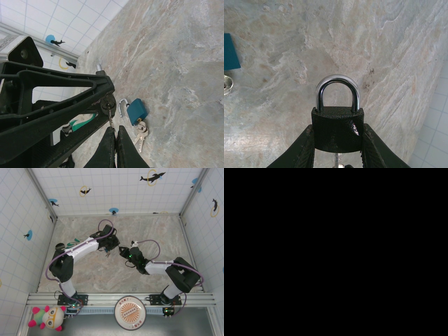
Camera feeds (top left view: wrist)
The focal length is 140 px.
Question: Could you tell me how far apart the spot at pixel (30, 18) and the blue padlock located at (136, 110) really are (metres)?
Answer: 0.628

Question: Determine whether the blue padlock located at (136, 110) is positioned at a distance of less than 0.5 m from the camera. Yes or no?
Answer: Yes

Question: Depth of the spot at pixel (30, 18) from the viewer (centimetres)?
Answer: 59.0

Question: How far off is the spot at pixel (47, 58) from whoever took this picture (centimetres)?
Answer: 73.0

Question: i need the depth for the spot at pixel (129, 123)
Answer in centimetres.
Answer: 26.4

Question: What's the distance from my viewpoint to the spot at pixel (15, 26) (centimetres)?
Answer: 63.8

